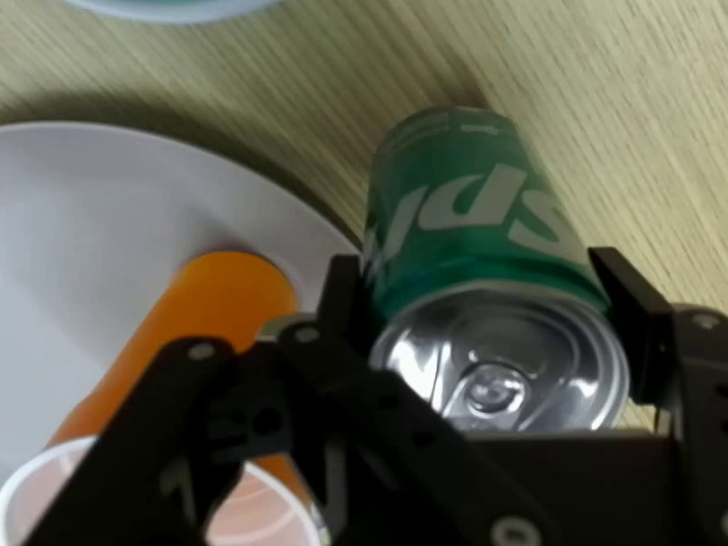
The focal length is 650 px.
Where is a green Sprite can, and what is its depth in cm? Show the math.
Pixel: (495, 341)
Edge pixels: (364, 279), (588, 263)
Span in pixels = sqrt((588 - 364)^2 + (279 - 263)^2) = 225 px
Actual span ≈ 4.8 cm
Distance from the camera = focal length * actual span / span in pixels = 650 * 4.8 / 225 = 13.9 cm
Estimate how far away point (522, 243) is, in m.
0.134
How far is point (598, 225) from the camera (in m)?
0.266
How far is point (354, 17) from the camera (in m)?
0.228
